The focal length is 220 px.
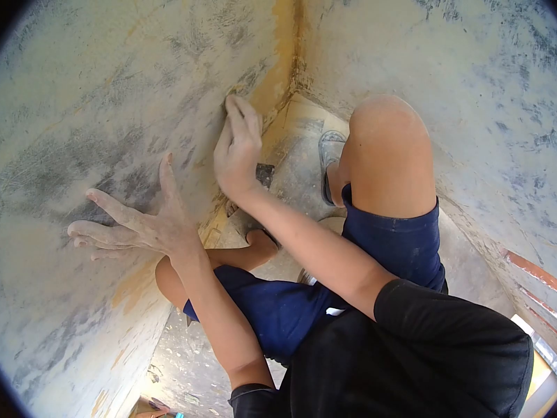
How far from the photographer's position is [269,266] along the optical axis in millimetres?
868

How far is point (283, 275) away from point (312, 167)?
0.468 meters

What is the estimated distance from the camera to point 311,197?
0.811 metres

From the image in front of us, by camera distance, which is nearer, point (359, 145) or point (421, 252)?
point (359, 145)

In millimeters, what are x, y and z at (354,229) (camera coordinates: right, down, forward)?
(122, 33, 329)

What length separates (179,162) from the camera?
0.298 m

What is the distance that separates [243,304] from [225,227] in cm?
50.8

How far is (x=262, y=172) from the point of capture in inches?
30.50

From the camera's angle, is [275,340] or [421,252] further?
[275,340]

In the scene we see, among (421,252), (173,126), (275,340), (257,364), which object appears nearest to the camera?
(173,126)

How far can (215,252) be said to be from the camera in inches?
20.32

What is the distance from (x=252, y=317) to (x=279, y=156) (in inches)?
22.44

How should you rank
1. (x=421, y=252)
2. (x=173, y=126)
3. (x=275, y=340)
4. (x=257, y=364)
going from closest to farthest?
(x=173, y=126)
(x=421, y=252)
(x=257, y=364)
(x=275, y=340)

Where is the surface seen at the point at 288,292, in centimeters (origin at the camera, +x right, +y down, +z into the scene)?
(1.9, 17.1, 42.0)

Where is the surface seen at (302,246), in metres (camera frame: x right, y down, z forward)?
(0.036, 0.056, 0.320)

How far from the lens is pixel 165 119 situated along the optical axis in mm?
196

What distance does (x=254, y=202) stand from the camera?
0.335m

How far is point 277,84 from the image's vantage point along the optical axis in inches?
18.88

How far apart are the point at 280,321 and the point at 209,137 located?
1.185 ft

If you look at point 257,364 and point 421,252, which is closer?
point 421,252

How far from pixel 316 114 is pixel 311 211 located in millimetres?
371

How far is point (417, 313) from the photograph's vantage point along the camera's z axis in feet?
0.633

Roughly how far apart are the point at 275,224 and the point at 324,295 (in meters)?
0.197
